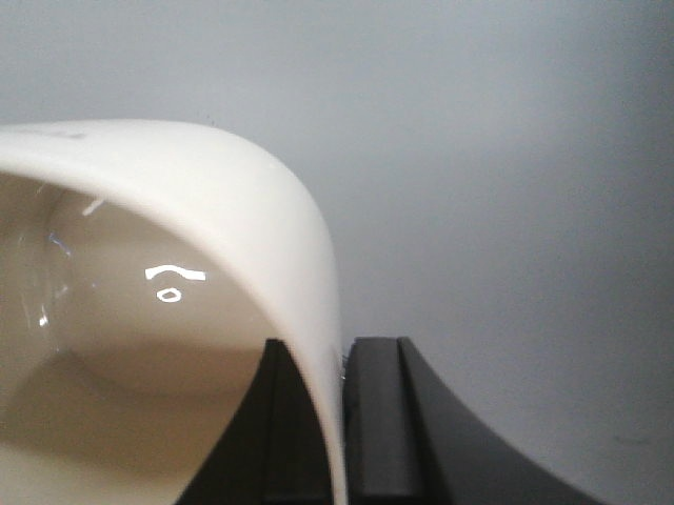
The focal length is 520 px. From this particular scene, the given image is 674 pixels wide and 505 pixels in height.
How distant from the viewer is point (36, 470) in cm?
14.9

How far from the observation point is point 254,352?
0.17 meters

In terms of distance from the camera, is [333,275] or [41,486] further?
[333,275]

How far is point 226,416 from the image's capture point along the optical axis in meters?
0.16

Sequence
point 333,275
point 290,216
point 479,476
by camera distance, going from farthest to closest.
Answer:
point 333,275 → point 290,216 → point 479,476

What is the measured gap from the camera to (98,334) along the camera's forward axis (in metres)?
0.17

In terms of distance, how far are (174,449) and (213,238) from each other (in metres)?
0.10

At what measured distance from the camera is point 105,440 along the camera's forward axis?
0.539 feet

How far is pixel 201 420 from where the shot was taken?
165 mm

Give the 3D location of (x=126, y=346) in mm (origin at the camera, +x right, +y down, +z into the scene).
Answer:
(-68, 37, 171)

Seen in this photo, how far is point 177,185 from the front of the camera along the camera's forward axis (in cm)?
9.6

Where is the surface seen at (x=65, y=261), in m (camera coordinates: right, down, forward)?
(-0.086, 0.008, 0.166)

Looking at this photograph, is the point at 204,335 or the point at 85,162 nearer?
the point at 85,162

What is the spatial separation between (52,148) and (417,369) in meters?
0.08

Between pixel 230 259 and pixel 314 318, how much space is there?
24 mm

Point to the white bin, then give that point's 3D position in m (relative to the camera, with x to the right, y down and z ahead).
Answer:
[158, 316], at (-0.057, 0.026, 0.169)

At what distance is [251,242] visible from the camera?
10.1cm

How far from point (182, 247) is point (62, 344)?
5.5 centimetres
